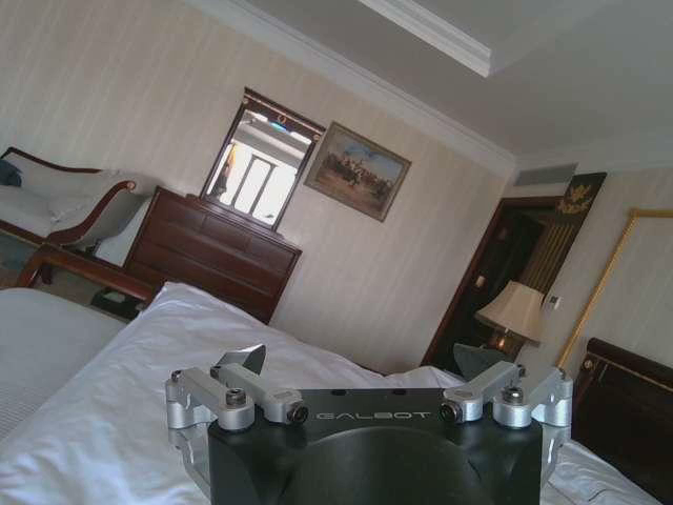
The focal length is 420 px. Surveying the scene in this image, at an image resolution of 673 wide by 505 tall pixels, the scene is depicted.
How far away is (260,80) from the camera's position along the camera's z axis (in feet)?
10.801

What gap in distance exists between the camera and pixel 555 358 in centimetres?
241.9

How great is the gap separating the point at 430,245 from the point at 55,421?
332.0 centimetres

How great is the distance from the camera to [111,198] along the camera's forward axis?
2587mm

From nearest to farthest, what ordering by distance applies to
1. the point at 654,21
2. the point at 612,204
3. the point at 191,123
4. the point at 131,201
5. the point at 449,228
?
the point at 654,21 < the point at 612,204 < the point at 131,201 < the point at 191,123 < the point at 449,228

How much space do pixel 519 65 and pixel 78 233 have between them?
112.62 inches

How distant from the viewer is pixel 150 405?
813 mm

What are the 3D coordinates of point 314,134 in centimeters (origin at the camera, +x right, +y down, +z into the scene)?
(-18.9, -100.3, 336.9)

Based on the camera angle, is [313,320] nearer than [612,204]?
No

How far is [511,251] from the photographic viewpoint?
354.8 centimetres

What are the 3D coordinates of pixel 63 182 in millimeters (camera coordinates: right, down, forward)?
(-2032, -554, 3042)

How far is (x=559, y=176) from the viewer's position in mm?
3090

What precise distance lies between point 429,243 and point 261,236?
1.534 metres

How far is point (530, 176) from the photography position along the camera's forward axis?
3.460m

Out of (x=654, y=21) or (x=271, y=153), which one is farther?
(x=271, y=153)

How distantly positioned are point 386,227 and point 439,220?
487 millimetres

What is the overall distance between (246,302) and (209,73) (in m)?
1.809

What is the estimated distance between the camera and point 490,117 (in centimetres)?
320.6

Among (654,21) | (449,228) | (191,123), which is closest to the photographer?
(654,21)

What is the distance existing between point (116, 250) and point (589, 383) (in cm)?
329.8

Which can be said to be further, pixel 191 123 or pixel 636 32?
pixel 191 123

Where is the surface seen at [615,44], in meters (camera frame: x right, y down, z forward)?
(1.297, -0.994, 1.922)

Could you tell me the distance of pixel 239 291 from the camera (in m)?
3.050
